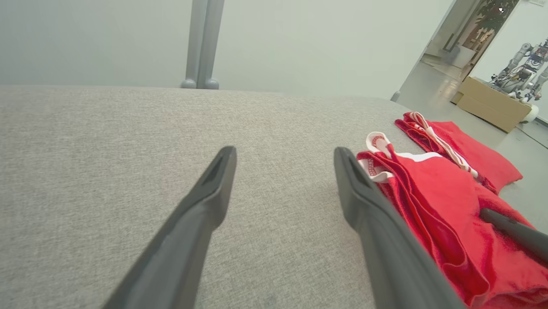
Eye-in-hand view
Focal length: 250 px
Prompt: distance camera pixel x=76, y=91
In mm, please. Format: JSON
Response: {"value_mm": 286}

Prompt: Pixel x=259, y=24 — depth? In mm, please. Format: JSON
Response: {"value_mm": 654}

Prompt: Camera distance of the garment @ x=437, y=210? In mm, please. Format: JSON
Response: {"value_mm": 216}

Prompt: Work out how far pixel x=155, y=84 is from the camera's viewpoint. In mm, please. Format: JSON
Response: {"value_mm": 621}

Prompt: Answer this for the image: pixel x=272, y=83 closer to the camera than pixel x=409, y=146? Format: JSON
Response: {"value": false}

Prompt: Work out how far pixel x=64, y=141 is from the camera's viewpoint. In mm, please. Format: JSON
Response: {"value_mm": 211}

